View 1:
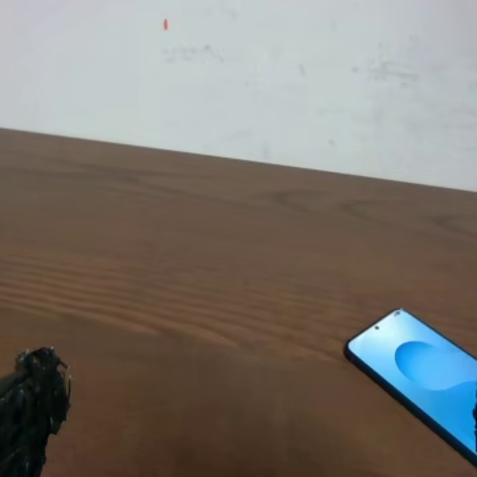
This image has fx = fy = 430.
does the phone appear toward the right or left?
right
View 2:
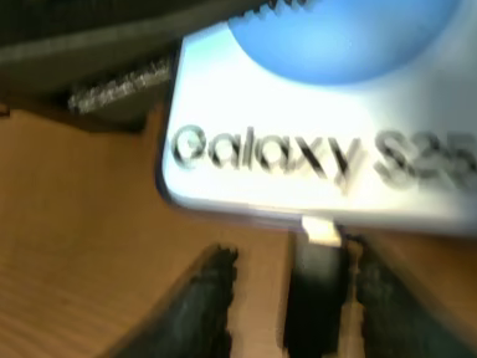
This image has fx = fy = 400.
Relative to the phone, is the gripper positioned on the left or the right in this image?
left
